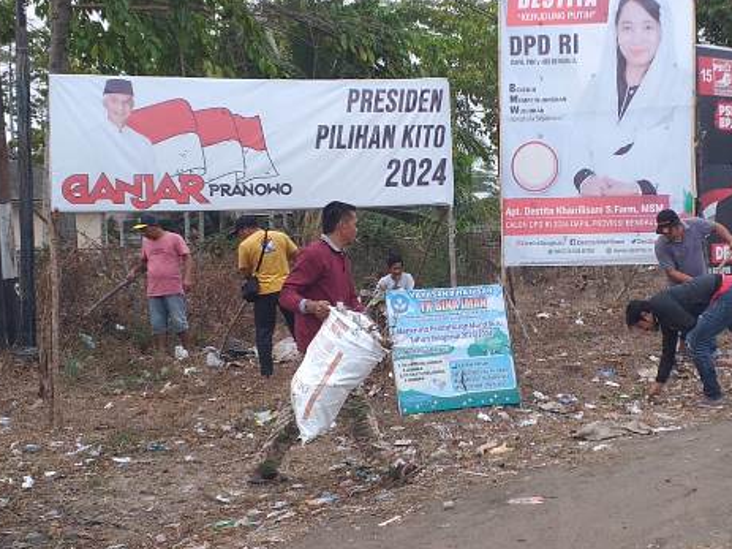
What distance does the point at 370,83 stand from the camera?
9035 millimetres

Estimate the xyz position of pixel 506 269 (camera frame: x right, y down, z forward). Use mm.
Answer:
(1290, -44, 9077)

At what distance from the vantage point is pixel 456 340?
24.4 ft

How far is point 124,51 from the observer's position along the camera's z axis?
502 inches

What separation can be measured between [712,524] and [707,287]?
9.80ft

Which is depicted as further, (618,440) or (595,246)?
(595,246)

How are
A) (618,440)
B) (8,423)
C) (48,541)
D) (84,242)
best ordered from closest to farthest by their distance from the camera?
(48,541)
(618,440)
(8,423)
(84,242)

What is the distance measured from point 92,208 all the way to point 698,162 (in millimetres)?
6398

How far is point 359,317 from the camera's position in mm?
5883

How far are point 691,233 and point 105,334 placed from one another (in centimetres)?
576

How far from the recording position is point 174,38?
12709 millimetres

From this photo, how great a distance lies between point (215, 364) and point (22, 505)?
3571mm

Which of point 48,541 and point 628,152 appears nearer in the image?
point 48,541

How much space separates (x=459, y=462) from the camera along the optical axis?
20.7 ft

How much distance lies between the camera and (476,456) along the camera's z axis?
6394 millimetres

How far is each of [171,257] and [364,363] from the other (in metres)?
4.29

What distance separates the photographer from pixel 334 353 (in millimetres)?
5680

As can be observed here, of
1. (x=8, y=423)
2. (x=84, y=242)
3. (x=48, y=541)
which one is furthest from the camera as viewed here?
(x=84, y=242)

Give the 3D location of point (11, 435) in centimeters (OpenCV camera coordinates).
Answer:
(-255, 117, 750)

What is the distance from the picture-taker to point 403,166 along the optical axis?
9077 millimetres

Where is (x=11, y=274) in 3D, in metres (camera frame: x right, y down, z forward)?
(-3.42, 0.00, 10.04)

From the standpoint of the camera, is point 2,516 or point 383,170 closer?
point 2,516

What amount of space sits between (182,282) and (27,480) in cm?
351
